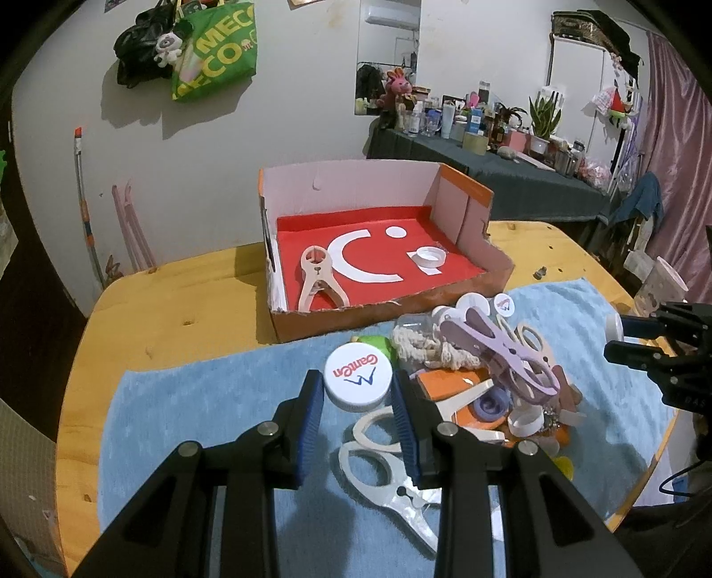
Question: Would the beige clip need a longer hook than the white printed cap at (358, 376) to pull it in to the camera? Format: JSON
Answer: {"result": "yes"}

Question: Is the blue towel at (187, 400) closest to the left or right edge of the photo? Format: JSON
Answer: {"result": "left"}

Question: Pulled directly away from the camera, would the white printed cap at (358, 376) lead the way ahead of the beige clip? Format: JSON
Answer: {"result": "no"}

